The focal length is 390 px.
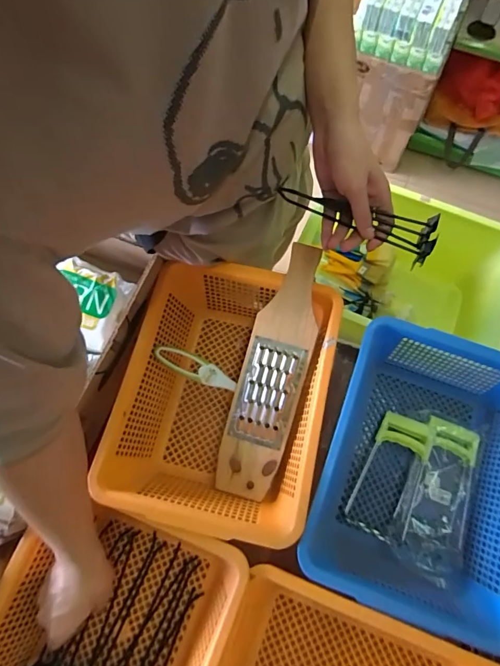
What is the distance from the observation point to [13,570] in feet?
1.668

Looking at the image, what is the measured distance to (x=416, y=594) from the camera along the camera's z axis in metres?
0.521

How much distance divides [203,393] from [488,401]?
48.3 cm

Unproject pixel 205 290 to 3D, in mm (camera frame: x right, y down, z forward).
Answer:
(-73, -73, 660)

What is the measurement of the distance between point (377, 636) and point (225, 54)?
0.734 m

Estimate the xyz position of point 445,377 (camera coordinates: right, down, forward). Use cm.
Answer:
(32.8, 7.5, 62.7)

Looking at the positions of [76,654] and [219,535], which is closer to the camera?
[219,535]

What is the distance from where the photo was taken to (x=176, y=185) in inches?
12.62

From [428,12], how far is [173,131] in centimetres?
134.6

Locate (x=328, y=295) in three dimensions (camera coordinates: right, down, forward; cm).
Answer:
(12.2, -5.7, 58.5)

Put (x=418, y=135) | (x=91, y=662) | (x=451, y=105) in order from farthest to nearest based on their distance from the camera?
(x=418, y=135)
(x=451, y=105)
(x=91, y=662)

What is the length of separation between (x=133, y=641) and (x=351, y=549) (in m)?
0.340

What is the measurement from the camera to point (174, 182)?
1.030 feet

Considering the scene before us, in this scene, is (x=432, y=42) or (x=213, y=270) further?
(x=432, y=42)

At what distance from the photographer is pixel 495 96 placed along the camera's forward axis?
1425mm

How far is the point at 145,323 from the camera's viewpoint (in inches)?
23.23

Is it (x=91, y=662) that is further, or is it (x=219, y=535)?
(x=91, y=662)

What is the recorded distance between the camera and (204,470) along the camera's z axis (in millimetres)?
638

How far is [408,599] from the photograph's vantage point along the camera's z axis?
503mm

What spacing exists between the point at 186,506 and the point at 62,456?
19.1cm

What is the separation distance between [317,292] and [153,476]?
15.05 inches

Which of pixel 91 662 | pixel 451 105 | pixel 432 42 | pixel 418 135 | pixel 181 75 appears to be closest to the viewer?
pixel 181 75

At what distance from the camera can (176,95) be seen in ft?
0.808
